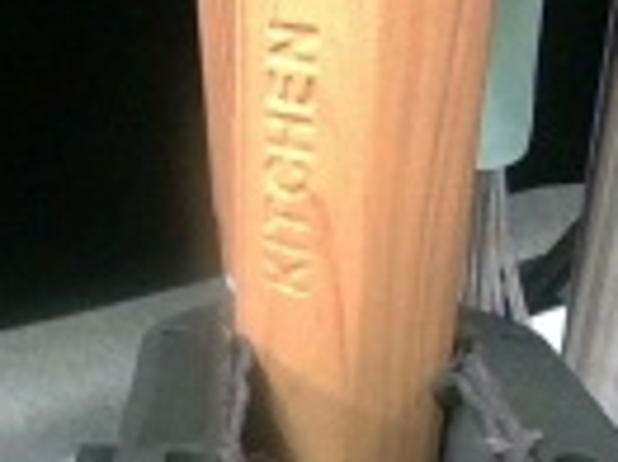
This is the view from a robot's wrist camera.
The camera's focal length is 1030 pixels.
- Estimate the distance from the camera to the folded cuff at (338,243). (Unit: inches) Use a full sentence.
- I can't tell, because I don't see any folded cuff.
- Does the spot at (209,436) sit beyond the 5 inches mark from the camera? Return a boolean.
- false
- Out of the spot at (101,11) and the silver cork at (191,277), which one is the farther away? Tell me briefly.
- I don't see any silver cork in this image.
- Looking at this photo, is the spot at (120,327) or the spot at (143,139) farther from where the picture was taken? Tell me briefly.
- The spot at (120,327), by depth.
